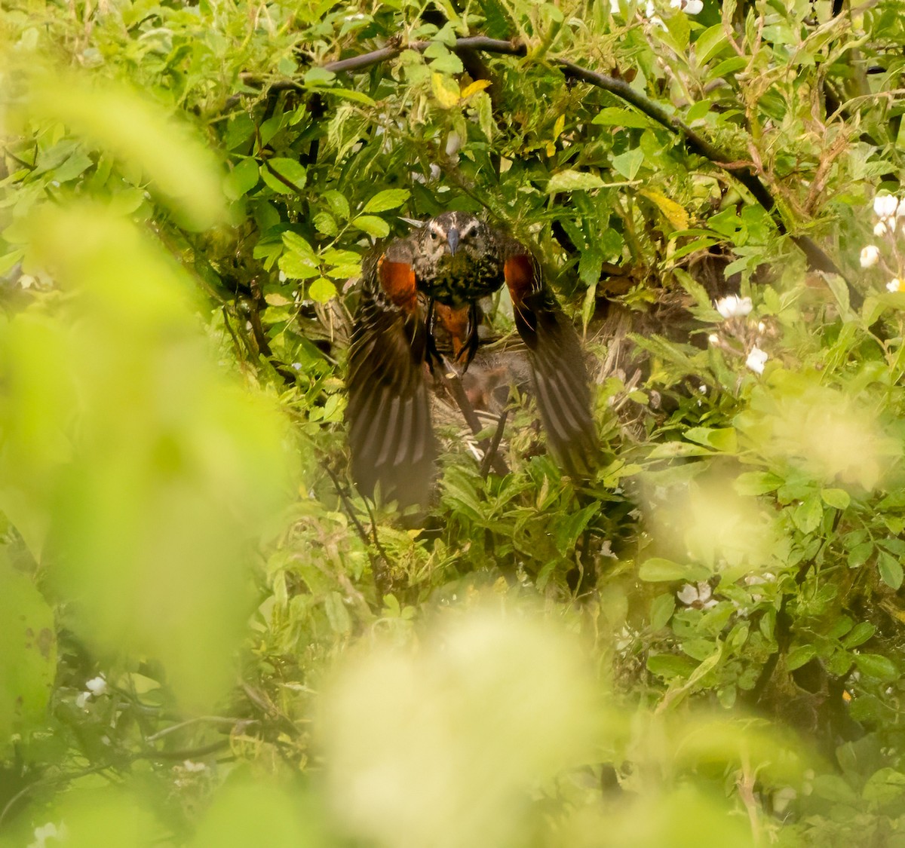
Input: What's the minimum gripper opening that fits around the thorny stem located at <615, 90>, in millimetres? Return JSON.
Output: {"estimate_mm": 6}
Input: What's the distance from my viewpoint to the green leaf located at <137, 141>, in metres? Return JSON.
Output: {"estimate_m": 0.36}
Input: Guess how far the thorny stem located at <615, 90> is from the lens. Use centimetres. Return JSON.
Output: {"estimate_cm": 59}
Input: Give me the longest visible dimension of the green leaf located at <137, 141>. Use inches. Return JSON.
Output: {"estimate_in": 2}
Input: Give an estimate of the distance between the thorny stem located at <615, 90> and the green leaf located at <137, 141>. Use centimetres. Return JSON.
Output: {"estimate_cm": 29}
